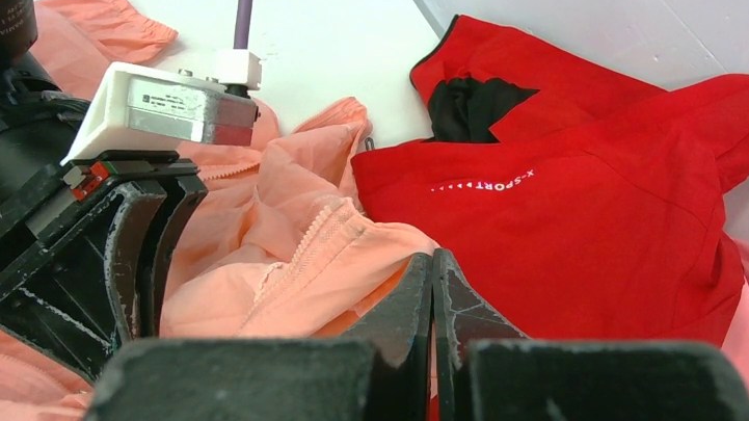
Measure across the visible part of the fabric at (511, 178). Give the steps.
True span ~ 29.9 cm
Opposite edges: (373, 150), (723, 223)
Span in pixels = sqrt((723 - 373)**2 + (223 - 150)**2) = 358 px
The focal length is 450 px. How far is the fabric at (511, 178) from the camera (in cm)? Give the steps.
Depth = focal length * true span / span in pixels = 450 * 29.9 / 358 = 37.6 cm
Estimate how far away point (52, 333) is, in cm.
21.9
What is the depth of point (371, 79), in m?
0.573
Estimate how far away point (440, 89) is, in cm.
52.0
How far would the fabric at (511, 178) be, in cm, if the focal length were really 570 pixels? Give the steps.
Depth = focal length * true span / span in pixels = 570 * 29.9 / 358 = 47.6 cm
